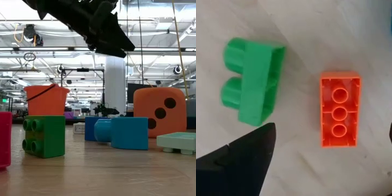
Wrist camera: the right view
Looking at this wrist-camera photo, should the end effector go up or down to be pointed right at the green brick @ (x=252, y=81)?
up
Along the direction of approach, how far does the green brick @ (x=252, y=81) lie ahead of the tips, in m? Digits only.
0.03
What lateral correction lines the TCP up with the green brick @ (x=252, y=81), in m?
0.06 left
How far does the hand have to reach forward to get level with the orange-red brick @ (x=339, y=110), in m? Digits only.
0.04
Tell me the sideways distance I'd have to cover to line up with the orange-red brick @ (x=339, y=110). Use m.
0.01 right
